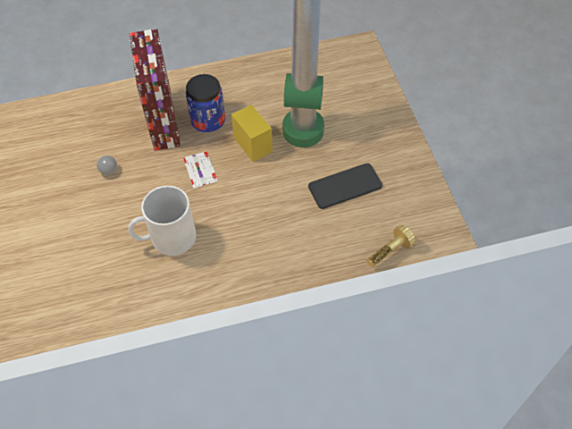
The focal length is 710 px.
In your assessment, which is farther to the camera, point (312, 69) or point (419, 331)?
point (312, 69)

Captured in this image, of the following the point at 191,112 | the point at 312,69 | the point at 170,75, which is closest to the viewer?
the point at 312,69

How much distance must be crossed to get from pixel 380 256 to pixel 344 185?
0.195 m

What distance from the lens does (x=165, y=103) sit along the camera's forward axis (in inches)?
56.75

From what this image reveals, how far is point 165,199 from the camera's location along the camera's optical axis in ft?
4.587

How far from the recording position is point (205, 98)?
1.491 meters

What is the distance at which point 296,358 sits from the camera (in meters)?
0.891

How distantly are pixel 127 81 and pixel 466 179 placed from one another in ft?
4.761

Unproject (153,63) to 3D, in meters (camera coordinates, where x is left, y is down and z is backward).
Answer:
(0.264, -0.300, -1.411)

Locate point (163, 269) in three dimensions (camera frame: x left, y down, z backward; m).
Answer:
(0.242, 0.108, -1.395)

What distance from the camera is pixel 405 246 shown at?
4.609ft

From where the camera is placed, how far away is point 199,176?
1.517 metres

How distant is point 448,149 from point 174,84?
4.557 ft

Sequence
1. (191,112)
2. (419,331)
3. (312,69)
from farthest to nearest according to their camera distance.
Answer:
(191,112)
(312,69)
(419,331)

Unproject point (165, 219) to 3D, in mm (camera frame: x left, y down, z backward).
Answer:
(246, 10, -1451)

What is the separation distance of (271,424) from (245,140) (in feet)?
2.107

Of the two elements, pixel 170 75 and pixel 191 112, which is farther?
pixel 170 75

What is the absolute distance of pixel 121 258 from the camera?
1.409m

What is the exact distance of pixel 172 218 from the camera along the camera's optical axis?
145.5cm

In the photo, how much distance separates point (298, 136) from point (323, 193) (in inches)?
5.66

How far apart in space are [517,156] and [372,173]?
1.399 meters

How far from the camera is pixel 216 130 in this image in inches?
62.19

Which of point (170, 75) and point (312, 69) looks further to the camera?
point (170, 75)
